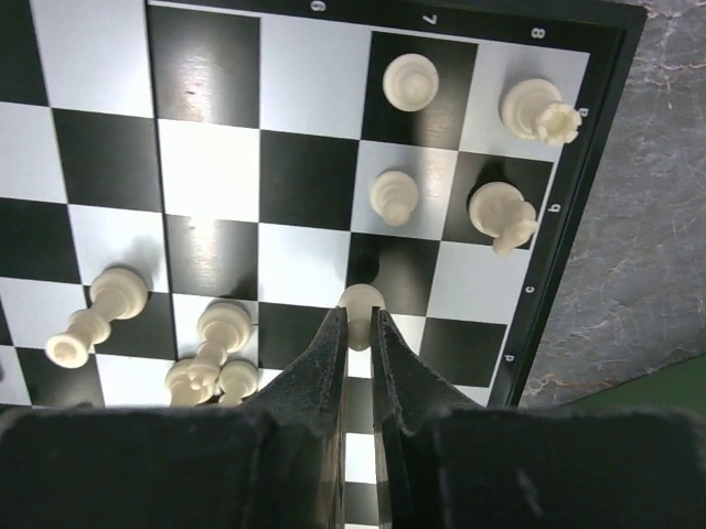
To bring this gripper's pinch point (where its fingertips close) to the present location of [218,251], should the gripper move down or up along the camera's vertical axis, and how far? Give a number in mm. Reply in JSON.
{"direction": "up", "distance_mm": 22}

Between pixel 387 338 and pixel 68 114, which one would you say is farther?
pixel 68 114

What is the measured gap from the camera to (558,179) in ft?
0.50

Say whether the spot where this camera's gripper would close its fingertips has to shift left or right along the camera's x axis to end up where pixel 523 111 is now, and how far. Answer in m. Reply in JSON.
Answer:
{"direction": "right", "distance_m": 0.047}

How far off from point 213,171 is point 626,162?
144 millimetres

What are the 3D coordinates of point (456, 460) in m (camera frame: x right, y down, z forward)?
(0.007, 0.013, 0.032)

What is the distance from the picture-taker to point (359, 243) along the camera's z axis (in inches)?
6.52

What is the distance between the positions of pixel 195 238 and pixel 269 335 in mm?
46

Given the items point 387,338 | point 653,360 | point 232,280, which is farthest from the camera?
point 653,360

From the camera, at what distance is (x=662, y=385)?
0.659 feet

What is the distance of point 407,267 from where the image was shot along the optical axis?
0.556ft

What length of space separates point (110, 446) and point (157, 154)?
0.453 ft

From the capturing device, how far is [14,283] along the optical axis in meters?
0.18

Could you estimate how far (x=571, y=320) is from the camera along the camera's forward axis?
197 millimetres

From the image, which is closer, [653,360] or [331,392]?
[331,392]

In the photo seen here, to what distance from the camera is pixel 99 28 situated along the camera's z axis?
0.14m

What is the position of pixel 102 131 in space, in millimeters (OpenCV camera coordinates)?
(-79, -42, 151)

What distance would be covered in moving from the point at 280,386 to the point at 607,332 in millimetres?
165

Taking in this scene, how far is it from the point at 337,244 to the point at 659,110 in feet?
0.39

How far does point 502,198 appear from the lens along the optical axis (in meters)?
0.14

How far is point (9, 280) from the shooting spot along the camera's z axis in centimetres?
17.6

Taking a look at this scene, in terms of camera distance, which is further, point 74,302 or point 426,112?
point 74,302

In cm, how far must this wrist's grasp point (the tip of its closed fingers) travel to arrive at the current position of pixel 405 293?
3.1

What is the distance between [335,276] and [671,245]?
5.15 inches

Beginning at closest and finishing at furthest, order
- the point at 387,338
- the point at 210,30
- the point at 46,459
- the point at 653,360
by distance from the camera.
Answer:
the point at 46,459 < the point at 387,338 < the point at 210,30 < the point at 653,360

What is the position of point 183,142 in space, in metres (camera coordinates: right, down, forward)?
(-0.053, -0.039, 0.152)

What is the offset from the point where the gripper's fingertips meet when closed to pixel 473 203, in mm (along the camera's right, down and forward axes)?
(37, -38, 4)
